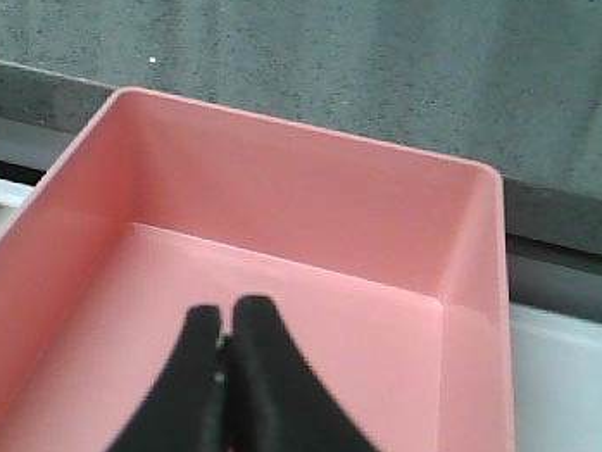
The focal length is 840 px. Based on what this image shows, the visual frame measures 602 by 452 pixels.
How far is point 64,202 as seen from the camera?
0.45 metres

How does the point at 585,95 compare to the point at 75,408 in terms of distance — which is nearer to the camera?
the point at 75,408

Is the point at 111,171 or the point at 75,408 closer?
the point at 75,408

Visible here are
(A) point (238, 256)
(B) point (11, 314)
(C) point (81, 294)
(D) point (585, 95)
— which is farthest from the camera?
(D) point (585, 95)

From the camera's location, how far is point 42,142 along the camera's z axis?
0.56 metres

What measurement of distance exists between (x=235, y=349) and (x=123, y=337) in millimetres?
391

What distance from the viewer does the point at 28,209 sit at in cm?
40.5

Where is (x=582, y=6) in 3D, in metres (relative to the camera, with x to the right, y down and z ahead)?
(0.252, -0.198, 0.767)

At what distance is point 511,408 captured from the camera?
1.193 ft

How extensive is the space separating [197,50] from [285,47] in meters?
0.07

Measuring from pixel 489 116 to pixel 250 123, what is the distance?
16.8cm

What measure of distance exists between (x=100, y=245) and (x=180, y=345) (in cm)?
42.7

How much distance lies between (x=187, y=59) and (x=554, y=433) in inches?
12.63

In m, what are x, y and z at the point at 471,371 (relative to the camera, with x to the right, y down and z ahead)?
(0.083, 0.070, 0.434)

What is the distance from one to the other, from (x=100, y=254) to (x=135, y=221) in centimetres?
4.7

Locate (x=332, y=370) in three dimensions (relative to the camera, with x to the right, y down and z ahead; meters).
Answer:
(0.017, 0.079, 0.483)

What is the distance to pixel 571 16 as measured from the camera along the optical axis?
2.438 feet

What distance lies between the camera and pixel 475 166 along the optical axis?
19.56 inches

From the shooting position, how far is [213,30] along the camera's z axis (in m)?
0.61

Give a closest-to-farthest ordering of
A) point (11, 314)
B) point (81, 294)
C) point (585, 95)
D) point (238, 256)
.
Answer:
point (11, 314)
point (81, 294)
point (238, 256)
point (585, 95)

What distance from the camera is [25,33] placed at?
0.56m

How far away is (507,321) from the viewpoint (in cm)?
40.8

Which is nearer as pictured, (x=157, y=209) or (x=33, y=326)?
(x=33, y=326)
